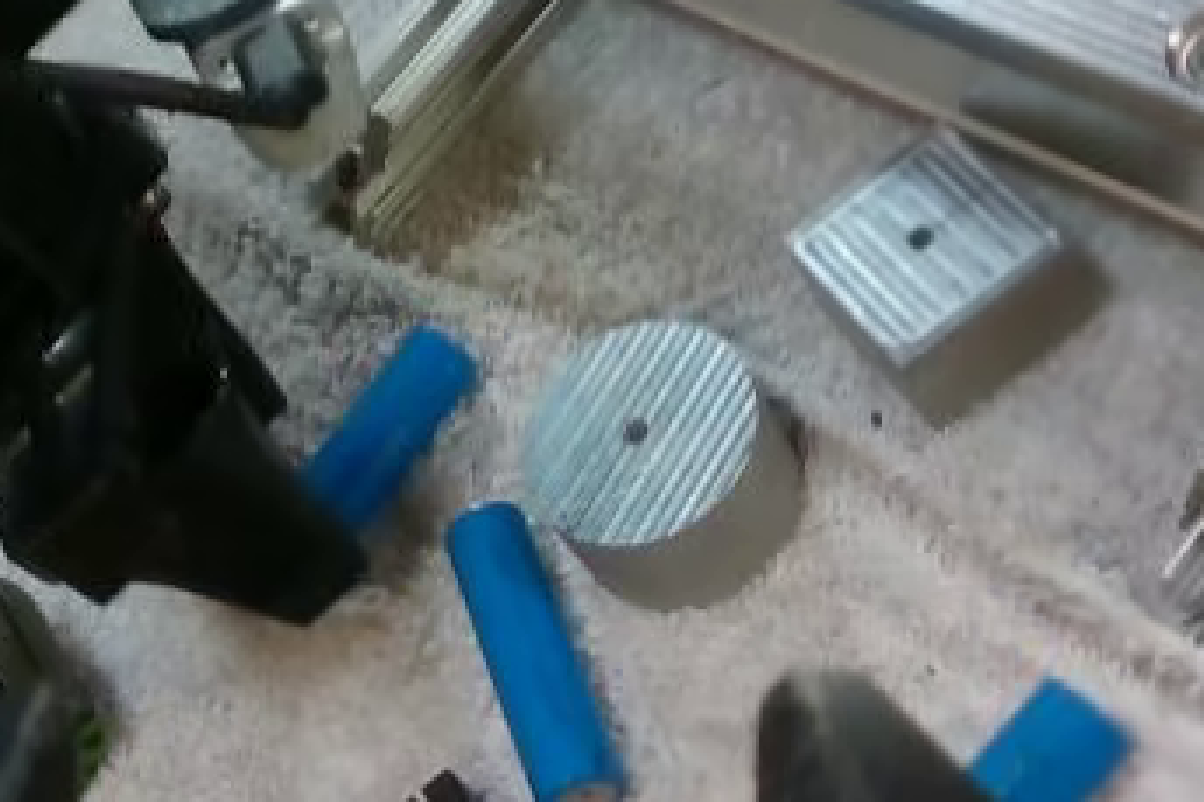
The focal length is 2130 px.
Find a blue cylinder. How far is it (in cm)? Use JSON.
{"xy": [540, 677], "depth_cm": 41.2}
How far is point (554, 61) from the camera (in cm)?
51.9
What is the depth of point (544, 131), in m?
0.51
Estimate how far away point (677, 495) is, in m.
0.40
